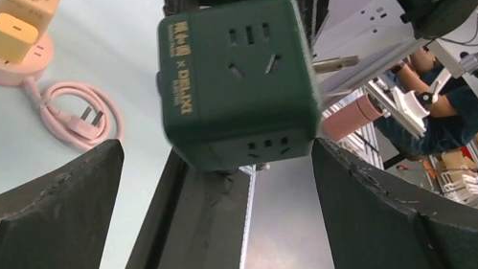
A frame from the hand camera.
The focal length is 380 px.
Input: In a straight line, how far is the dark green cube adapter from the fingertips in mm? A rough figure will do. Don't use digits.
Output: thirty millimetres
